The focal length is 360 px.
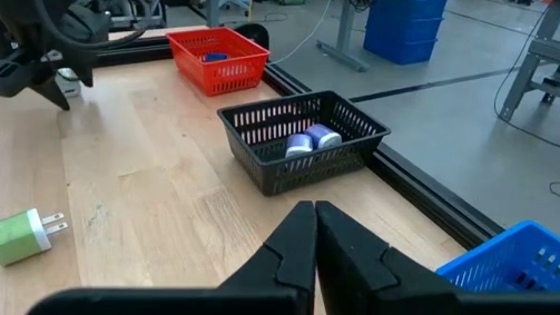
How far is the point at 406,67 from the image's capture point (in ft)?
9.271

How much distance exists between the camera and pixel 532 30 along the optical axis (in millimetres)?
3903

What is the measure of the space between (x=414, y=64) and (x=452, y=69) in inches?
11.38

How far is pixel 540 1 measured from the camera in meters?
4.846

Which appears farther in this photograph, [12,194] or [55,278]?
[12,194]

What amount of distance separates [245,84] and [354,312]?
1.642ft

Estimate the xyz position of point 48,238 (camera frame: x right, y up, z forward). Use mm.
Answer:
(-192, -67, 296)

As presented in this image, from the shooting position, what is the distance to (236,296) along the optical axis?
0.035m

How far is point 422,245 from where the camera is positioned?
0.322 meters

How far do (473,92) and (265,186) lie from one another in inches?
101.75

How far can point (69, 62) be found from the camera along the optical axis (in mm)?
443

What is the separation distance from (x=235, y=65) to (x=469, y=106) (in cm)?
222.5

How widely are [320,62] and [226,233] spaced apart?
2607mm

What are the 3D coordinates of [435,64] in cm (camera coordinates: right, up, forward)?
(127.3, 76.5, 293.2)

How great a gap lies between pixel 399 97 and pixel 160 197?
225.9cm

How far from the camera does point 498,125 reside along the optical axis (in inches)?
83.91

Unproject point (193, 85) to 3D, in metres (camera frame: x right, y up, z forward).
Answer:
(-0.134, 0.112, 0.556)

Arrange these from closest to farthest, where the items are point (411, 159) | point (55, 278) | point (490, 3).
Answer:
point (55, 278) < point (411, 159) < point (490, 3)

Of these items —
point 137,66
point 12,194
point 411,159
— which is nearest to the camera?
point 12,194

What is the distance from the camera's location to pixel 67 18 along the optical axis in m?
0.381

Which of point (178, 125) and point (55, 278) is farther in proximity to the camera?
point (178, 125)

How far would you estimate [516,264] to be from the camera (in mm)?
273

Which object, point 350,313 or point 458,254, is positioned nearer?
point 350,313
